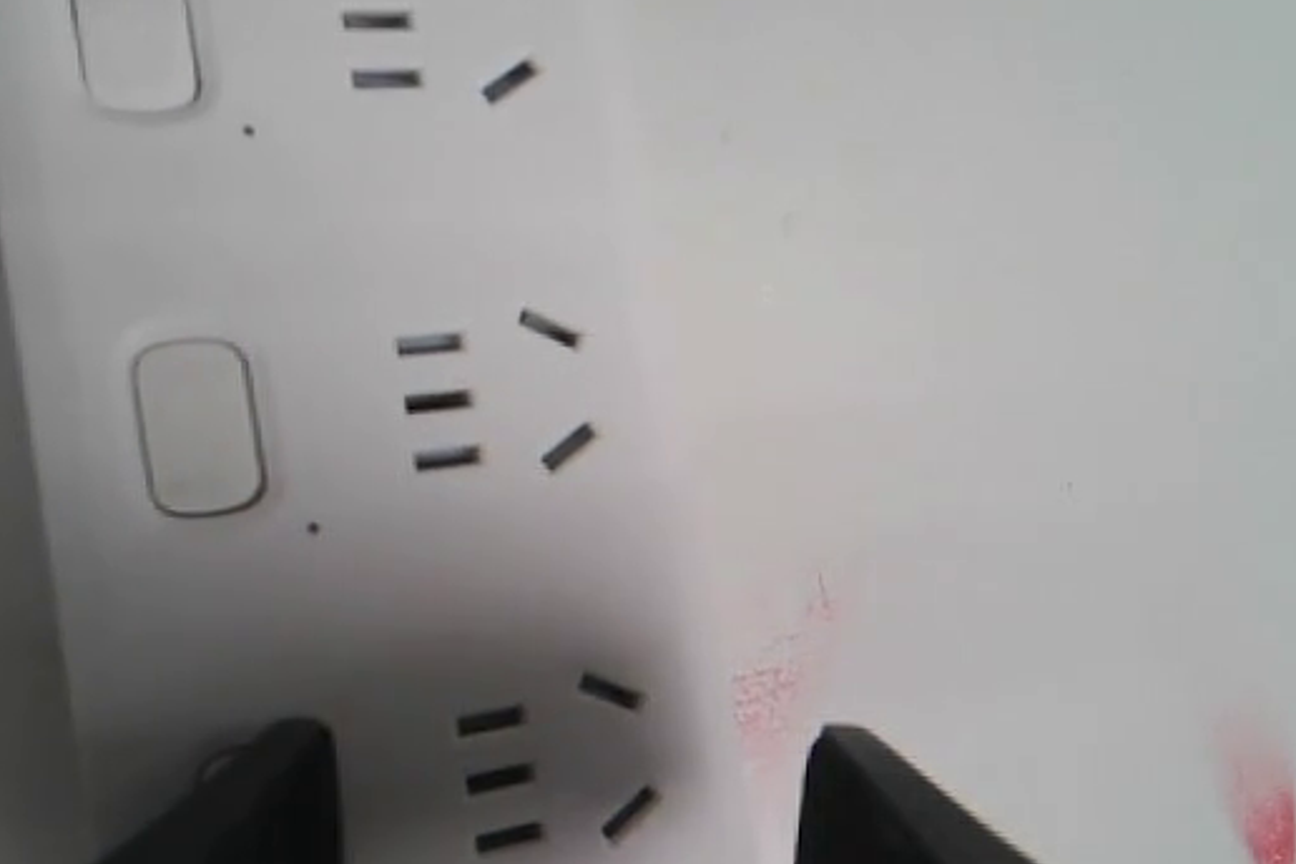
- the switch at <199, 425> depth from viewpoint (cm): 12.3
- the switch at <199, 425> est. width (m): 0.011
